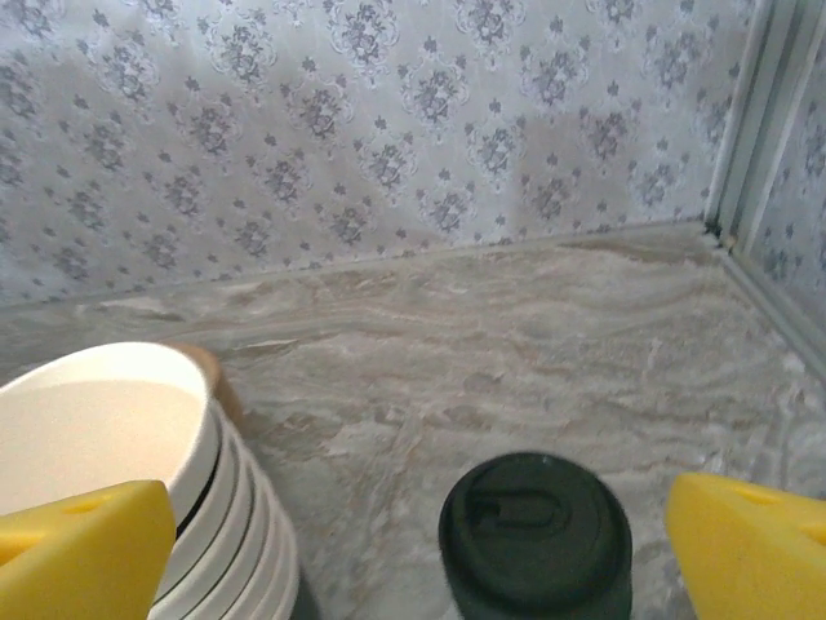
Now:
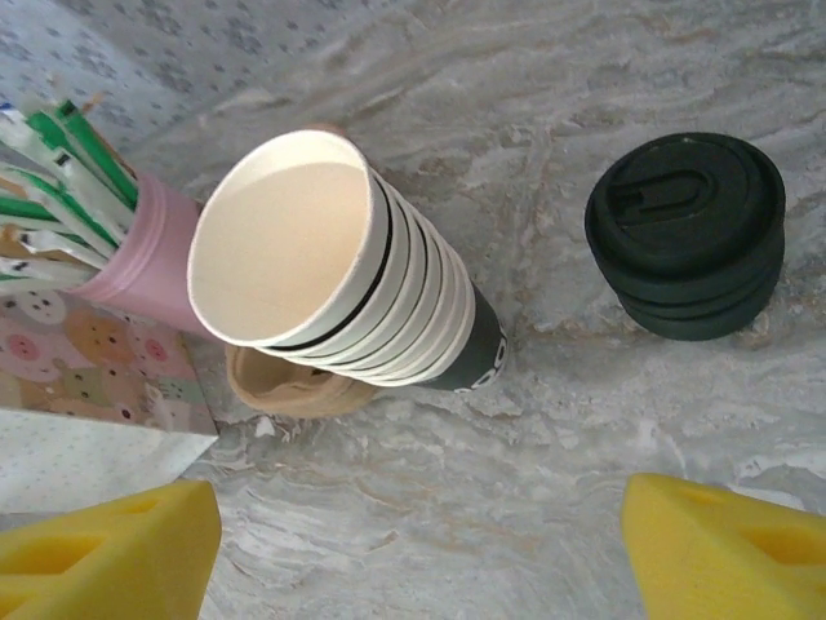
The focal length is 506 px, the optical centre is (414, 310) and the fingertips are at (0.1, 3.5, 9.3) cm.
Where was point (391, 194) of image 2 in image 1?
[229, 437]
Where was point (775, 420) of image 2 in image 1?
out of view
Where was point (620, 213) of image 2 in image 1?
[475, 522]
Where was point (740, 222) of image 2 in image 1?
[592, 561]
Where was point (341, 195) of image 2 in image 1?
[167, 423]
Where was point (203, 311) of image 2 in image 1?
out of view
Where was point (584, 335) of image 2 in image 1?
out of view
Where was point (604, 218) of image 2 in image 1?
[459, 525]
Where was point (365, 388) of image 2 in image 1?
out of view
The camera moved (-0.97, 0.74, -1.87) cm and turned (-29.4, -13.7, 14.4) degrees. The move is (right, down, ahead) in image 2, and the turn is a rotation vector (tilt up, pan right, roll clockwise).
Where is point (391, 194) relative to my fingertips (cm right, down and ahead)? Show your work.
In image 1: (229, 437)
Lens distortion: small
Without the rotation = (229, 437) rotated by (29.4, 13.7, -14.4) degrees = (362, 198)
Shift in x = 362 - 391 = -29 px
Pixels from centre = 362 - 414 = -52 px
Depth = (focal length * move right - pixels from centre * move ahead) / shift = (506 * (-0.97) - (-52) * (-1.87)) / (-29) = (-490.82 - 97.24) / (-29) = -588.06 / (-29) = 20.3 cm
Right of the camera = (x - centre x) * depth / focal length = (391 - 414) * 20.3 / 506 = -0.9 cm
Down from the camera = (y - centre y) * depth / focal length = (194 - 310) * 20.3 / 506 = -4.7 cm
Offset = (right, down, depth) - fingertips = (-0.9, -4.7, 20.3) - (0.1, 3.5, 9.3) = (-1.0, -8.2, 11.0) cm
Between the fingers? no
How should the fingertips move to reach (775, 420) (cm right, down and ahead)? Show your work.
In image 1: out of view, so can't triangulate
Depth ≈ 27.2 cm
Right of the camera ≈ 19.6 cm
Down from the camera ≈ 6.0 cm
Offset = (right, down, depth) - fingertips = (19.6, 6.0, 27.2) - (0.1, 3.5, 9.3) = (19.5, 2.5, 17.9) cm
Between the fingers? no
